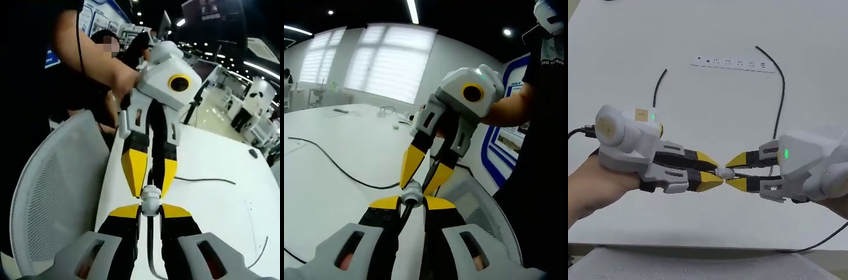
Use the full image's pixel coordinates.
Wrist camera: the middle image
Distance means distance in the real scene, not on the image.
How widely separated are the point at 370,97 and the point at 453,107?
2.560 metres

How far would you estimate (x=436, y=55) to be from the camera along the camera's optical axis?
6.444 ft

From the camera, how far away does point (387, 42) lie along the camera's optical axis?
195.9 cm

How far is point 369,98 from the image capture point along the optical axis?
2.304 metres

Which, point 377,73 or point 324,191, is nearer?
point 324,191

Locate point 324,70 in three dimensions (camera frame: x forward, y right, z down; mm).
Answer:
(2155, -2667, -1963)

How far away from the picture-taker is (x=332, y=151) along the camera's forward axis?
1.390ft

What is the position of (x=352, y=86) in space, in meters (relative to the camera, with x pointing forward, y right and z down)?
(2.270, -1.587, -1.227)

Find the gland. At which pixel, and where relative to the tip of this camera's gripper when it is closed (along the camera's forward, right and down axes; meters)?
(411, 195), offset (-0.006, -0.004, -0.007)

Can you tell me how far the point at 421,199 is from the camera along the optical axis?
110 millimetres

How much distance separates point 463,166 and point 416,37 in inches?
114.66

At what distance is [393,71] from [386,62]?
28.5cm

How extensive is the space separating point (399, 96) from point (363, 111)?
1.104 meters

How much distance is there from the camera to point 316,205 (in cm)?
18.9

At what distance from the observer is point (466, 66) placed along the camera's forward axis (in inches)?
77.42

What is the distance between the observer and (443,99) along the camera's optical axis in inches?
6.52

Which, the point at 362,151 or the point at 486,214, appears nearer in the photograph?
the point at 486,214

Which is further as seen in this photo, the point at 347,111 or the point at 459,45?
the point at 459,45
